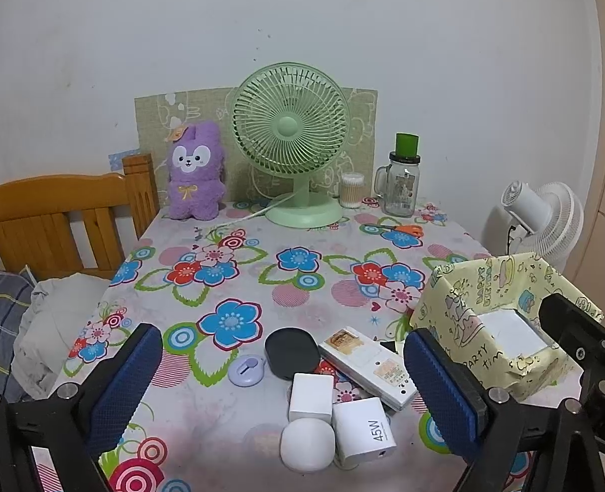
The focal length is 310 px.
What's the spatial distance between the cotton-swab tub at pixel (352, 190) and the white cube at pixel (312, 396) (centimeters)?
53.5 centimeters.
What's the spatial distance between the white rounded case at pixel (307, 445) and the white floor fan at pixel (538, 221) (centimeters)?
86.0 centimeters.
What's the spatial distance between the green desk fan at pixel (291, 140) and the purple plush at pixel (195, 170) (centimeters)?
24.0 centimeters.
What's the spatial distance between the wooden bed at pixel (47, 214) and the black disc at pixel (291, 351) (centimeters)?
81.2 centimeters.
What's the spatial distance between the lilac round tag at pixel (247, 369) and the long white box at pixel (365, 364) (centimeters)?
12.3 centimeters.
